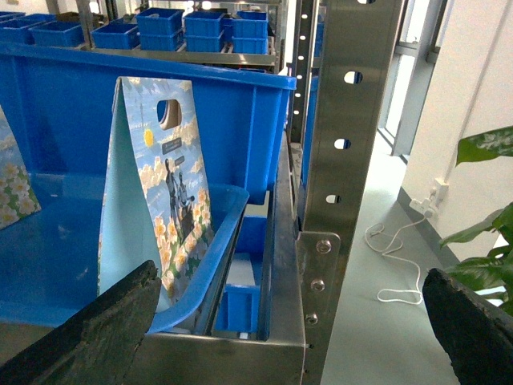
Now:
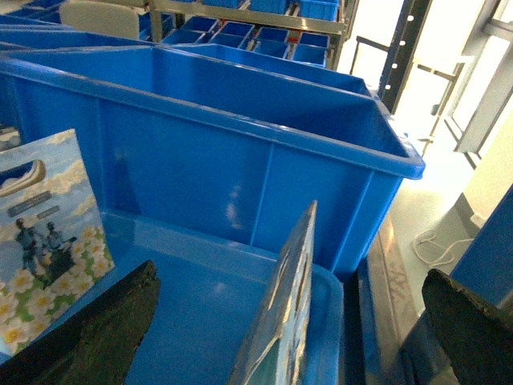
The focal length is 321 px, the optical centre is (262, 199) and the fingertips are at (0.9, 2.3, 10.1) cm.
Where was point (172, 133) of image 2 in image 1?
[88, 83]
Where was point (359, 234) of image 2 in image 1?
[261, 150]
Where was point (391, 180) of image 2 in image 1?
[274, 96]
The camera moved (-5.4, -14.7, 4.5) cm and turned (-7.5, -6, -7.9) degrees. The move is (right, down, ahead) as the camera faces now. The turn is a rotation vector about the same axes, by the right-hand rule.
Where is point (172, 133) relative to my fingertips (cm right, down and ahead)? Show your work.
In image 1: (88, 83)
Lens distortion: small
Without the rotation = (88, 83) rotated by (7.5, 6, 7.9) degrees = (140, 19)
Shift in y = 19 − 133 = -114 px
Pixels from centre = 19 − 199 = -180 px
Depth = (focal length × move down − pixels from centre × move ahead) / shift = (321 × (-14.7) − (-180) × 4.5) / (-114) = (-4718.7 − (-810)) / (-114) = -3908.7 / (-114) = 34.3 cm
Right of the camera = (x − centre x) × depth / focal length = (172 − 262) × 34.3 / 321 = -9.6 cm
Down from the camera = (y − centre y) × depth / focal length = (133 − 199) × 34.3 / 321 = -7.1 cm
From the fingertips = (right, down, depth) − fingertips = (-9.6, -7.1, 34.3) − (0.9, 2.3, 10.1) = (-10.5, -9.4, 24.2) cm
If I closed now, would that point be between the fingertips? no
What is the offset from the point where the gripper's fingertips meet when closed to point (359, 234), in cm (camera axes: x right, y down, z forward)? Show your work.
In image 1: (261, 150)
Lens distortion: small
Without the rotation = (261, 150) rotated by (7.5, 6, 7.9) degrees = (305, 108)
Shift in y = 108 − 234 = -126 px
Pixels from centre = 108 − 199 = -91 px
Depth = (focal length × move down − pixels from centre × move ahead) / shift = (321 × (-14.7) − (-91) × 4.5) / (-126) = (-4718.7 − (-409.5)) / (-126) = -4309.2 / (-126) = 34.2 cm
Right of the camera = (x − centre x) × depth / focal length = (359 − 262) × 34.2 / 321 = 10.3 cm
Down from the camera = (y − centre y) × depth / focal length = (234 − 199) × 34.2 / 321 = 3.7 cm
From the fingertips = (right, down, depth) − fingertips = (10.3, 3.7, 34.2) − (0.9, 2.3, 10.1) = (9.4, 1.4, 24.1) cm
If I closed now, would that point be between the fingertips? no
